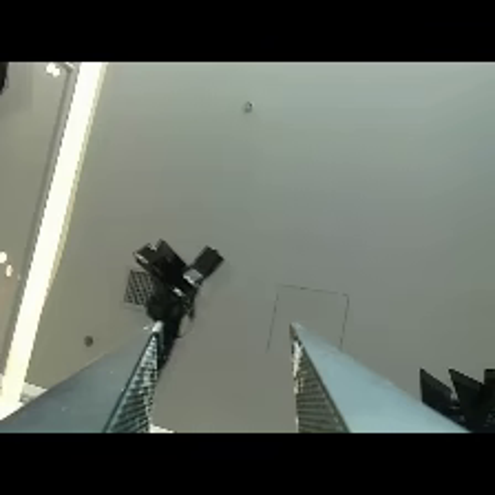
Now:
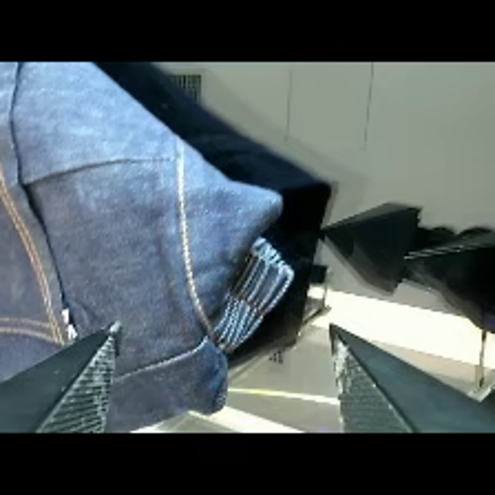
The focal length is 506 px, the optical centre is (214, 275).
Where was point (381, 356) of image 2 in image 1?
on the gripper
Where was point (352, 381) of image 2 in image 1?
on the gripper
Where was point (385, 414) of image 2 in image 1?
on the gripper
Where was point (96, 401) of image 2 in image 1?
on the gripper
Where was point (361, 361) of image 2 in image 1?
on the gripper
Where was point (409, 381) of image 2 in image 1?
on the gripper
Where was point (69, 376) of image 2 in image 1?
on the gripper
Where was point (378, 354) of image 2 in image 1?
on the gripper
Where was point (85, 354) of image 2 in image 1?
on the gripper
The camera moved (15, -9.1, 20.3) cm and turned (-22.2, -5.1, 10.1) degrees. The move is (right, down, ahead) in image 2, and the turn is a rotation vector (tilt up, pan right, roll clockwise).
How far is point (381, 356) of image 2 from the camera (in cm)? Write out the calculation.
Match in image 1: it moves with the camera, so can't triangulate
Depth: about 14.0 cm
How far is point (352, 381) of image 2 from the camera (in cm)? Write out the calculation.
Match in image 1: it moves with the camera, so can't triangulate
Depth: about 14.8 cm
